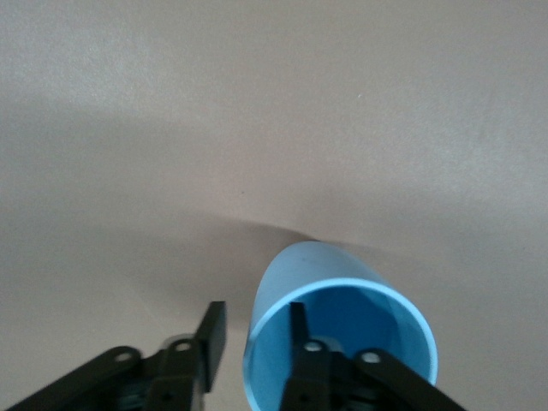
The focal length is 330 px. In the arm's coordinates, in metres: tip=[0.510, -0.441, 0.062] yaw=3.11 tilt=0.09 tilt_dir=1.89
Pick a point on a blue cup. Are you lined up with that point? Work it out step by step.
Blue cup: at (338, 300)
Spot straight below the gripper: (255, 334)
Gap right in the image ≈ 0.053 m
Gap up in the image ≈ -0.009 m (measured in the arm's xy plane; from this camera angle, the point appears above the landing spot)
Image right, in the arm's axes = (cos(yaw), sin(yaw)) = (cos(3.11), sin(3.11)) = (-1.000, 0.032)
Image up, in the arm's axes = (-sin(yaw), cos(yaw)) = (-0.032, -1.000)
Move = gap right × image right + gap up × image up = 0.053 × (-1.000, 0.032) + (-0.009) × (-0.032, -1.000) = (-0.053, 0.011) m
New position = tip + move = (0.510, -0.441) + (-0.053, 0.011) = (0.457, -0.430) m
Distance to move = √((-0.053)² + 0.011²) = 0.054 m
Lined up (within 0.02 m)? 0.054 ≥ 0.02, so no
